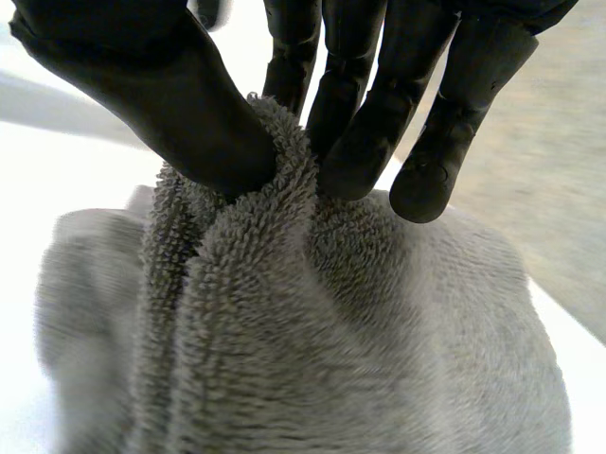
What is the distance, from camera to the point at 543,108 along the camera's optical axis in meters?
0.611

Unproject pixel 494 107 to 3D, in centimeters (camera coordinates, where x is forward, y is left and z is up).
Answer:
(67.5, -35.6, 21.3)

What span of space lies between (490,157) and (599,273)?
0.255 meters

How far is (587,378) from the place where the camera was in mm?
407

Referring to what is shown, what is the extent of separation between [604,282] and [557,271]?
59mm

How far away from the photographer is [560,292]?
22.03 inches

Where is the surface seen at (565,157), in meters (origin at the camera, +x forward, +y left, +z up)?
(0.576, -0.415, 0.104)

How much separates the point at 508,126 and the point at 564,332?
1.172ft

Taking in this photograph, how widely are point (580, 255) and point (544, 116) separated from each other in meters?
0.232

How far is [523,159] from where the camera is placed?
62.6 centimetres

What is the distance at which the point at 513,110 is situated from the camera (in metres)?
0.648

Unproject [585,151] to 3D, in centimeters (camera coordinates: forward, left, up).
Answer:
(55.7, -43.1, 10.9)

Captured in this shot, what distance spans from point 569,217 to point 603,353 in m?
0.197

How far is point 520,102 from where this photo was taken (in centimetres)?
64.1

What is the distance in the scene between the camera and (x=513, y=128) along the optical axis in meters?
0.645

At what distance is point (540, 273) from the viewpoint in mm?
584

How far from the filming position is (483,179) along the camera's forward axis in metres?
0.677
